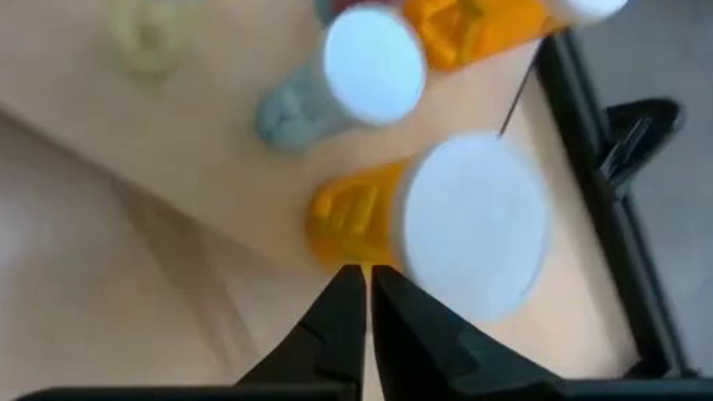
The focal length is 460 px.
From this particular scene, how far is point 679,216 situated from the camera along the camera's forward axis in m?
1.853

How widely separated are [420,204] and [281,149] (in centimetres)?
6.3

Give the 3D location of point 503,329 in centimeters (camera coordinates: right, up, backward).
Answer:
(8.1, -7.2, -25.8)

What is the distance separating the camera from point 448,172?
11.0cm

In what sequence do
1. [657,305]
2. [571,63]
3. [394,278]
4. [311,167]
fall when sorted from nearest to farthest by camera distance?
[394,278] < [311,167] < [571,63] < [657,305]

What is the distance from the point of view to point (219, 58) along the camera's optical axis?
0.147 metres

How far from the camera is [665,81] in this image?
73.55 inches

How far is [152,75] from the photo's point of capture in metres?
0.137

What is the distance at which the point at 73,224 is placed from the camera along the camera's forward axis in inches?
6.41

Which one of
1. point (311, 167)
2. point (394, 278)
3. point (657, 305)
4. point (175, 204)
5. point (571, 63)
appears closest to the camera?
point (394, 278)

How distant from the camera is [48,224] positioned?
0.159 metres

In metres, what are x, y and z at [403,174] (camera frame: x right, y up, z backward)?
(0.011, 0.006, -0.111)

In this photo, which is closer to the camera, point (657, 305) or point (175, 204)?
point (175, 204)

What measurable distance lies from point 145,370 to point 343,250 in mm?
98

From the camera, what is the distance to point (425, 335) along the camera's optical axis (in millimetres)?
72

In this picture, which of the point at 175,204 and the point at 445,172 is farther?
the point at 175,204

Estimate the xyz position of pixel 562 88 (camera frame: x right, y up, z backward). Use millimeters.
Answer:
(118, 64, -272)

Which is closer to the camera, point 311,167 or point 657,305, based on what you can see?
point 311,167

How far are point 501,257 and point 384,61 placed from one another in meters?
0.054

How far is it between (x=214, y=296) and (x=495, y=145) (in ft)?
0.417

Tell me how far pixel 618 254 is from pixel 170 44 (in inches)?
10.94

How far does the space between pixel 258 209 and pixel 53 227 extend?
0.079 m

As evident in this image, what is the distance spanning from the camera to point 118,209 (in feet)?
0.560
